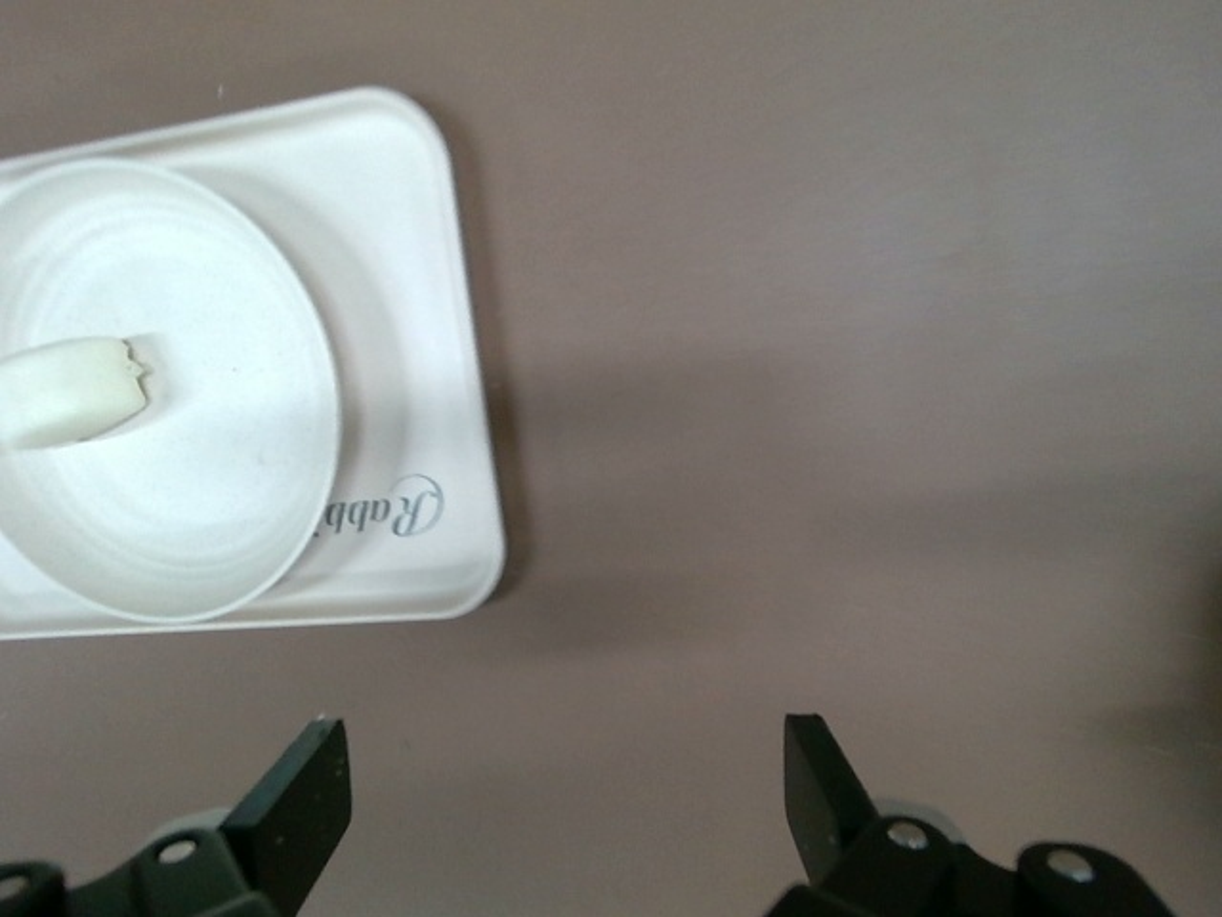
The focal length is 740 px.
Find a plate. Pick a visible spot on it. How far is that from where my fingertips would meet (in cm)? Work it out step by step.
Where the fingertips would meet: at (566, 730), depth ≈ 16.4 cm
Plate: at (172, 516), depth ≈ 35.1 cm
Ahead = object depth - fingertip depth = 35.1 - 16.4 = 18.7 cm
Right of the fingertips ≈ -20.1 cm
Down from the fingertips ≈ -3.3 cm
Total distance = √(ahead² + right² + down²) = √(18.7² + (-20.1)² + (-3.3)²) = 27.7 cm
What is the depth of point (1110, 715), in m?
0.294
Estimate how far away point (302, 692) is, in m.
0.360
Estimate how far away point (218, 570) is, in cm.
35.1
